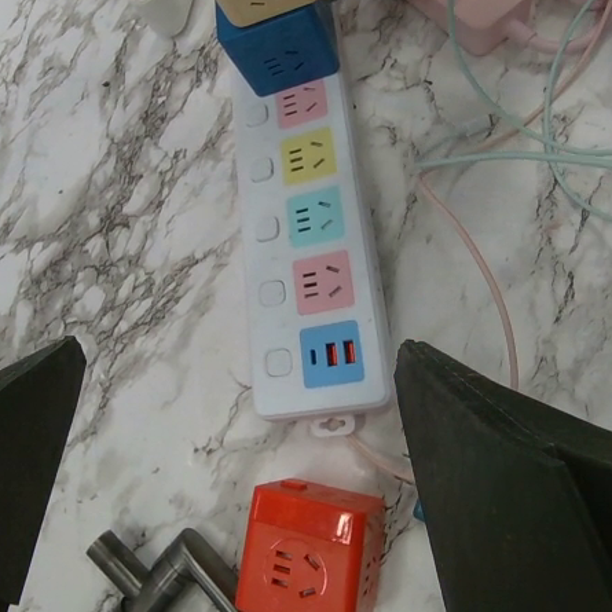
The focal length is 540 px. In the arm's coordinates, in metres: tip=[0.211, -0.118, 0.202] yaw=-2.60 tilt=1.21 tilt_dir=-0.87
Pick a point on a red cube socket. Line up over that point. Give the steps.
Red cube socket: at (317, 537)
Spot straight below the gripper: (364, 403)
Offset right in the picture: about -0.022 m
Offset up in the picture: about -0.063 m
Picture right, in the arm's axes = (cos(yaw), sin(yaw)) = (cos(-2.60), sin(-2.60)) = (-0.857, -0.516)
Picture up, in the arm's axes = (-sin(yaw), cos(yaw)) = (0.516, -0.857)
Move = offset right * picture right + offset up * picture up = -0.022 * (-0.857, -0.516) + (-0.063) * (0.516, -0.857) = (-0.014, 0.065) m
Goal = tip + move = (0.211, -0.118) + (-0.014, 0.065) = (0.197, -0.053) m
Distance to move = sqrt((-0.014)^2 + 0.065^2) = 0.066 m
Lined up before the move (within 0.02 m)? 0.066 >= 0.02, so no
